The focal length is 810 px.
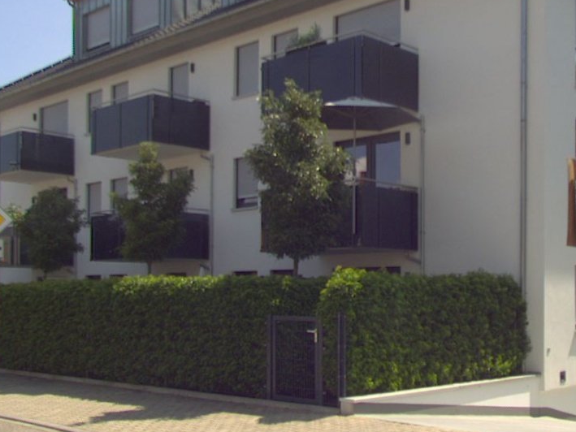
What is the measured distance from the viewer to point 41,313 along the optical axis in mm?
16596

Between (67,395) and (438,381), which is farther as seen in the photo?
(67,395)

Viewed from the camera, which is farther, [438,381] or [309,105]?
[309,105]

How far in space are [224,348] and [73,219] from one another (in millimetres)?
7800

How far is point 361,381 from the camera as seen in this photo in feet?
36.3

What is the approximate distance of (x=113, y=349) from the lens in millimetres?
14771

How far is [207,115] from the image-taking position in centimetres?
2127

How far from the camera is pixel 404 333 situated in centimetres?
1176

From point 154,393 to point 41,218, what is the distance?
24.0 feet

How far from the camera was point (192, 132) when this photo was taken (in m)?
21.2

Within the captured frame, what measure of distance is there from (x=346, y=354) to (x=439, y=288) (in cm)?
224

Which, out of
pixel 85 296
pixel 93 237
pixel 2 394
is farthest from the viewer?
pixel 93 237

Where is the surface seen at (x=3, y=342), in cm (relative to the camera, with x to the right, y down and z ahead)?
(-612, 266, 1782)

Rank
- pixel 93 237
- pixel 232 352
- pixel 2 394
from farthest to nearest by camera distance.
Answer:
pixel 93 237, pixel 2 394, pixel 232 352

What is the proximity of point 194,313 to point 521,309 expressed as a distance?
18.9 feet

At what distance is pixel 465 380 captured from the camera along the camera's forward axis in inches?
489

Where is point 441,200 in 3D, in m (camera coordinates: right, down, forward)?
(3.05, -0.30, 15.91)

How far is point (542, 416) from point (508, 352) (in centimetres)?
176

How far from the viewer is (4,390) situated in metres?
14.1

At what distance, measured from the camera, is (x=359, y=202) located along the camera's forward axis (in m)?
15.2

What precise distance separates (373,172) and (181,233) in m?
4.27

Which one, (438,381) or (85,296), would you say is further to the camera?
(85,296)

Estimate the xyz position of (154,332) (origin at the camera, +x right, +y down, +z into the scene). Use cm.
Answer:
(-227, 196, 1398)
